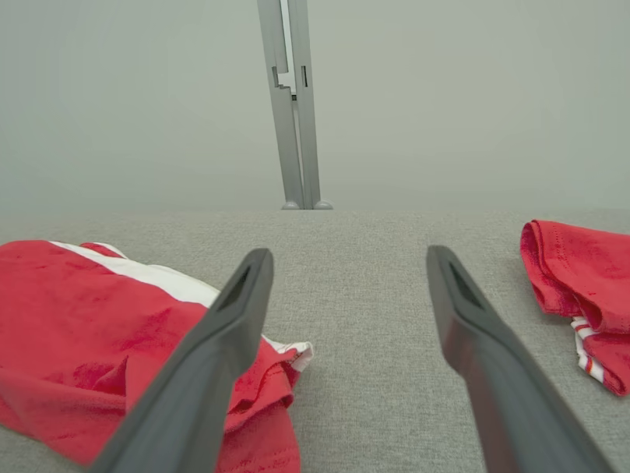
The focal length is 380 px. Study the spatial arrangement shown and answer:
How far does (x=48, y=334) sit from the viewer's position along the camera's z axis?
272 mm

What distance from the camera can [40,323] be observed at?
10.89 inches

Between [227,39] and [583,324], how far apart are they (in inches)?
26.41

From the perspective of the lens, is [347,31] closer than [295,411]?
No

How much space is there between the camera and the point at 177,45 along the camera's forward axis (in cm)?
68.3

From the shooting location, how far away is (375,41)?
63.7 centimetres

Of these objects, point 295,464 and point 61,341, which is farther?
point 61,341

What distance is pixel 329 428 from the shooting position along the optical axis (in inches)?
9.01

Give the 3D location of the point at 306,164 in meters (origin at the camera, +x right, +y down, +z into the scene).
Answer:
(-0.017, -0.145, 0.766)

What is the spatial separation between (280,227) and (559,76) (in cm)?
55.4

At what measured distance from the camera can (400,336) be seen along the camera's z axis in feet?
0.93

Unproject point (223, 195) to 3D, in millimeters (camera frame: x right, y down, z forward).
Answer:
(-194, -88, 827)

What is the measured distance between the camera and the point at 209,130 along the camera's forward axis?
757 millimetres

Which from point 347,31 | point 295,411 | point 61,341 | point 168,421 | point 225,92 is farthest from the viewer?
point 225,92

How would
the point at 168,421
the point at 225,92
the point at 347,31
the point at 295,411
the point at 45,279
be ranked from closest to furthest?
the point at 168,421 → the point at 295,411 → the point at 45,279 → the point at 347,31 → the point at 225,92

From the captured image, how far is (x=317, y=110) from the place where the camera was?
2.327 feet

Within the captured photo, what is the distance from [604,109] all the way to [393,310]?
621 millimetres

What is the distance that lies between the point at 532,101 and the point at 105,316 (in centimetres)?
70.9

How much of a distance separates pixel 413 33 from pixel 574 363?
56.4 cm

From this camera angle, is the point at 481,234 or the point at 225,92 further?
the point at 225,92

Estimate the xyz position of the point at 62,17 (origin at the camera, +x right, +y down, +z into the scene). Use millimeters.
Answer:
(-456, -396, 686)

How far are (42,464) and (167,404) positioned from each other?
0.23 meters

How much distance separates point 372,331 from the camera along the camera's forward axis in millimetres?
287
